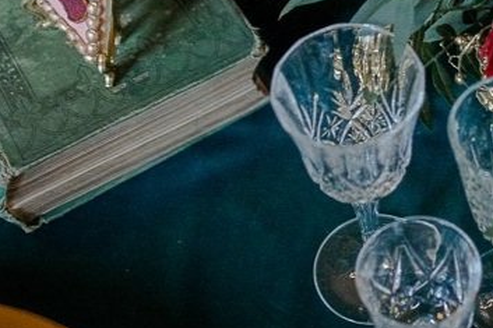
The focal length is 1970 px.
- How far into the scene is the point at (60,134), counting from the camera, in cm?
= 113.1
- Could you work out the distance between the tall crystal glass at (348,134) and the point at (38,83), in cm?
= 18.8
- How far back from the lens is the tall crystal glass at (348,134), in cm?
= 111.5
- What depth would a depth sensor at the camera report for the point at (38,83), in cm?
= 116.0
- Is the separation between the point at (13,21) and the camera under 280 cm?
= yes
